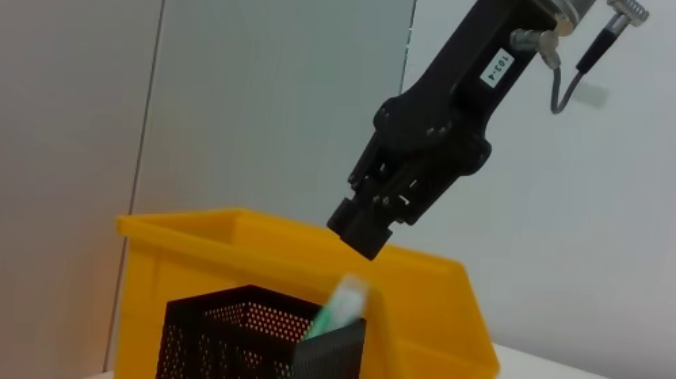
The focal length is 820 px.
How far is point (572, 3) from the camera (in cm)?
39.3
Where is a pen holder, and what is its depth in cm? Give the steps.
Position in the image: (236, 366)
Opposite edges: (159, 358), (361, 358)
Span in pixels = 361 - 159 = 202 px
Actual span ~ 9.7 cm
Depth = focal length * actual span / span in pixels = 820 * 9.7 / 202 = 39.4 cm
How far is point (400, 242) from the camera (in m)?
0.92
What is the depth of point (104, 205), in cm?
56.5
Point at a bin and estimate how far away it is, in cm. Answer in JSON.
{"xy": [428, 363], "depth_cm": 54.2}
